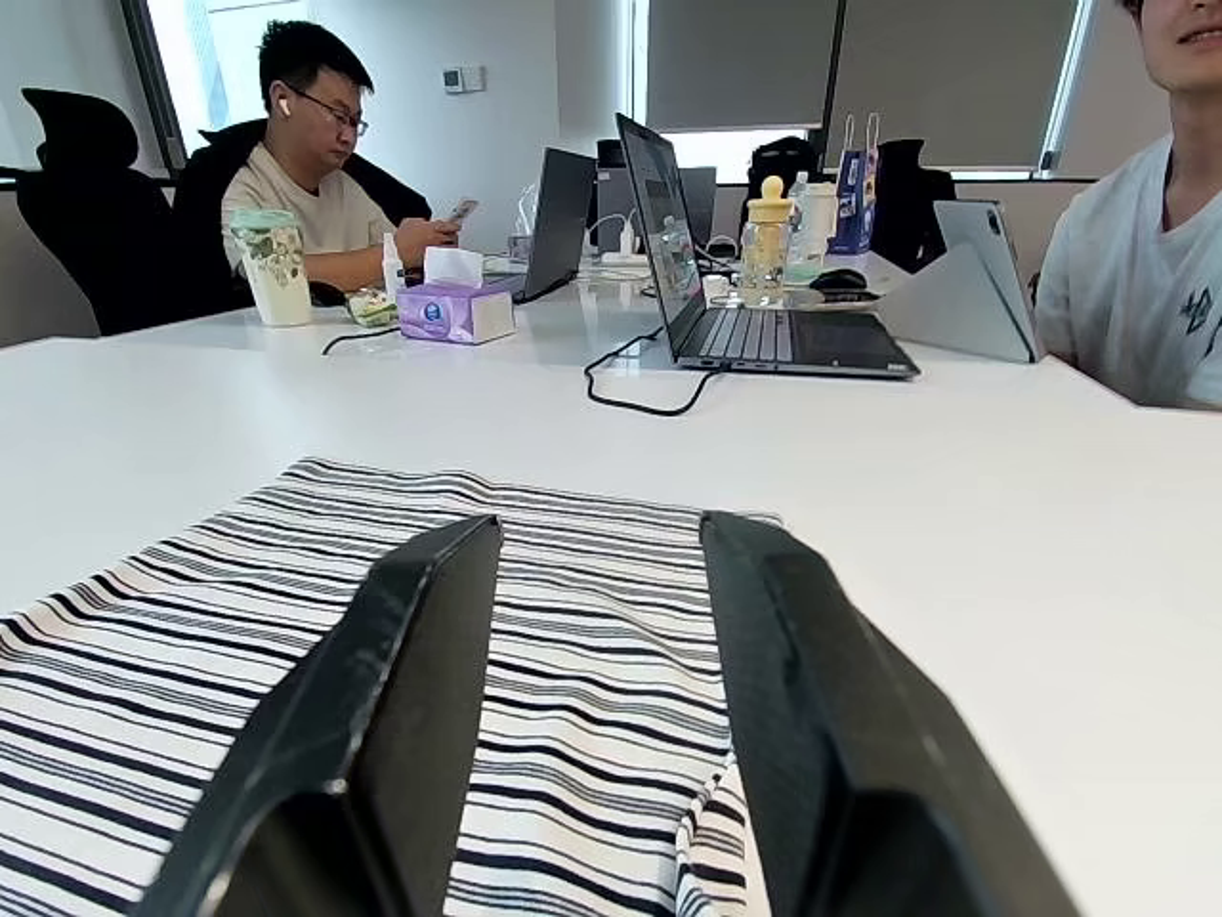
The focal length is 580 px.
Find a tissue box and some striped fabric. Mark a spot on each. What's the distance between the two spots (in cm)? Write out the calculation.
Tissue box: at (434, 310), depth ≈ 75.8 cm
Striped fabric: at (138, 669), depth ≈ 23.3 cm
Gap across the image ≈ 31.2 cm
Depth gap = 75.8 - 23.3 = 52.5 cm
Straight-line distance = √(gap across the image² + depth gap²) = √(31.2² + 52.5²) = 61.1 cm
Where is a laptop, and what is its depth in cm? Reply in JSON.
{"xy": [711, 339], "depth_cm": 72.9}
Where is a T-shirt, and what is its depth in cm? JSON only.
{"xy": [1131, 291], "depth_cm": 71.5}
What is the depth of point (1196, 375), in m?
0.62
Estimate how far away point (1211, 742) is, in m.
0.20
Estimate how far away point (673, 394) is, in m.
0.56
